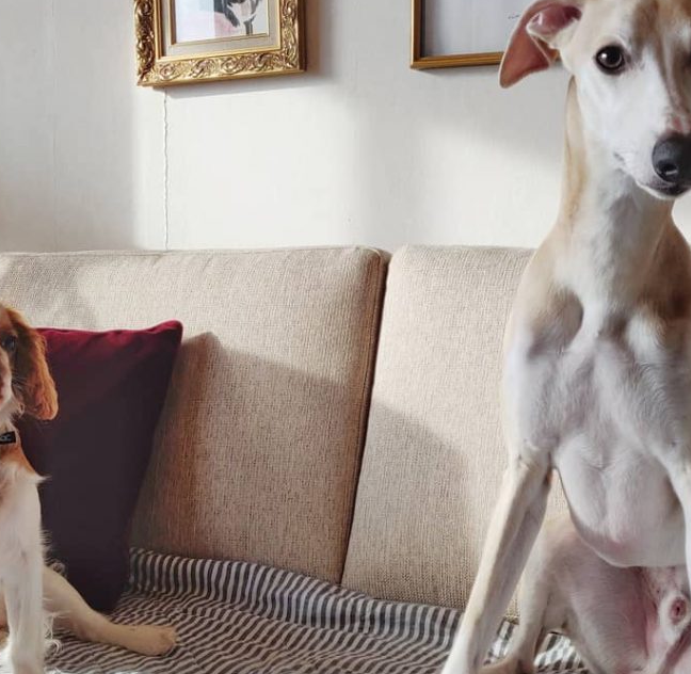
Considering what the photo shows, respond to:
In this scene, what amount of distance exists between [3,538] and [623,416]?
784 millimetres

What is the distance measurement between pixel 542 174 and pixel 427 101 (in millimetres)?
271

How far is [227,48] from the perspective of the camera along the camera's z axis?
2294 millimetres

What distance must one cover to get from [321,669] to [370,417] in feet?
1.49

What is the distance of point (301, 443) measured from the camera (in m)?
1.84

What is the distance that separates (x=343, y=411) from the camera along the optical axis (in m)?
1.84

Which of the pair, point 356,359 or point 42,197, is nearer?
point 356,359

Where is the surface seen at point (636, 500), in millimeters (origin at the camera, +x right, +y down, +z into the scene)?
(326, 184, 1265)

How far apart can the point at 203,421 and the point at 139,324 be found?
249 mm

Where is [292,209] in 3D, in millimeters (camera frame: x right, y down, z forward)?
(-109, -262, 2301)

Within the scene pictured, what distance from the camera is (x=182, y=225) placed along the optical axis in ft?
7.94

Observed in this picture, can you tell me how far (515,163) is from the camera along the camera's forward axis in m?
2.07

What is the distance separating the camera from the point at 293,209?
230 centimetres

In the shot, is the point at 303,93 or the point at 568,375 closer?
the point at 568,375

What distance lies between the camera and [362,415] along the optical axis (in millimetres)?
1863

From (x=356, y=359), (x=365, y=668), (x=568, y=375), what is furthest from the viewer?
(x=356, y=359)

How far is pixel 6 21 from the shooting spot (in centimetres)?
256

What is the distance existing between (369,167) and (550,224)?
0.39m

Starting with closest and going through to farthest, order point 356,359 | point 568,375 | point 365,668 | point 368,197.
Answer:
point 568,375 < point 365,668 < point 356,359 < point 368,197

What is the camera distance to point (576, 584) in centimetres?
145

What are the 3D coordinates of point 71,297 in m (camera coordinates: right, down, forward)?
(-0.53, -0.08, 2.14)

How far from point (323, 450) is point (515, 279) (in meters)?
0.41

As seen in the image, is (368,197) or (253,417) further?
(368,197)
